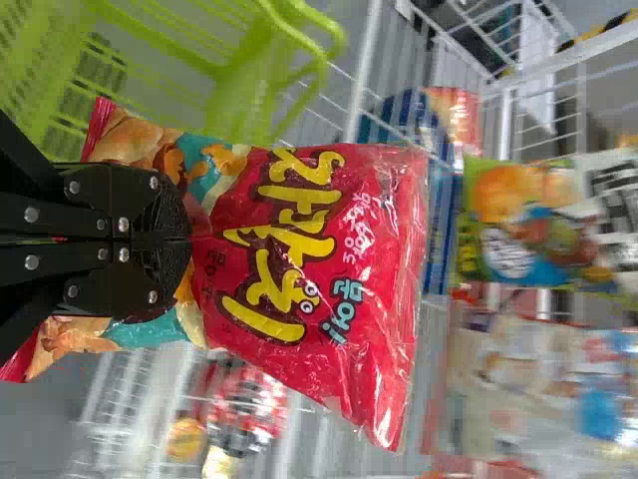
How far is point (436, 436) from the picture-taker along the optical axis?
1.244 feet

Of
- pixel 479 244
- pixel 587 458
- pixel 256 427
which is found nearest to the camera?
pixel 587 458

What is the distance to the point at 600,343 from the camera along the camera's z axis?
310mm

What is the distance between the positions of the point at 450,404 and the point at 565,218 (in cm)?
20.6

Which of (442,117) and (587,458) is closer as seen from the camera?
(587,458)

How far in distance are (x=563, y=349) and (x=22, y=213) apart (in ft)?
1.202

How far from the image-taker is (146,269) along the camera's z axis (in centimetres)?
15.0

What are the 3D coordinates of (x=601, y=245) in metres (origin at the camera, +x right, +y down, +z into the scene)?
(0.246, 0.008, 0.344)

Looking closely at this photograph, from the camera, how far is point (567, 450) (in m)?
0.299

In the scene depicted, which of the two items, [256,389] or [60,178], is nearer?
[60,178]

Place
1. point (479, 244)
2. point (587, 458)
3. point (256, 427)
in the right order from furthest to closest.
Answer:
1. point (256, 427)
2. point (479, 244)
3. point (587, 458)

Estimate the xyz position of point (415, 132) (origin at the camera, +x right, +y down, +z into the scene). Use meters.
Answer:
(0.117, -0.134, 0.499)

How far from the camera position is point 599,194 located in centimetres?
34.9

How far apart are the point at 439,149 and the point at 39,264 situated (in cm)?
46.2

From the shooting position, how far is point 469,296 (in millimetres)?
406

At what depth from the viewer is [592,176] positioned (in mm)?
357

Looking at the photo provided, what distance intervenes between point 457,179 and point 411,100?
0.392ft

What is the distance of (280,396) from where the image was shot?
0.635 meters

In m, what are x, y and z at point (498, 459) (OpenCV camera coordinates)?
(0.146, 0.186, 0.324)

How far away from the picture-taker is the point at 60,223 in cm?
10.9

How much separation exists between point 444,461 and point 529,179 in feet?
0.934

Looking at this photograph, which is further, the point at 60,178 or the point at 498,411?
the point at 498,411

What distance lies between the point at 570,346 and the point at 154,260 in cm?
32.6
